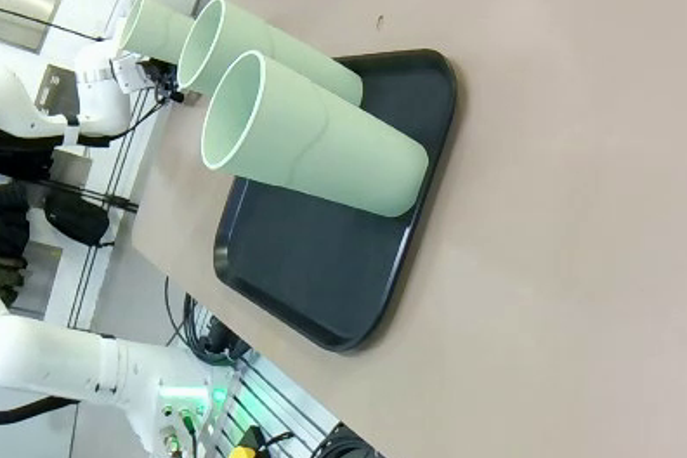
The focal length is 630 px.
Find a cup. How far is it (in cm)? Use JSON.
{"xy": [276, 130], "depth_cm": 39.0}
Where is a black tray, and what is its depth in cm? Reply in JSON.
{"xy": [314, 261], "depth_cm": 58.2}
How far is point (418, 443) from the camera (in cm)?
42.7
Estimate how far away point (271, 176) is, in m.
0.424
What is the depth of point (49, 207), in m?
3.872
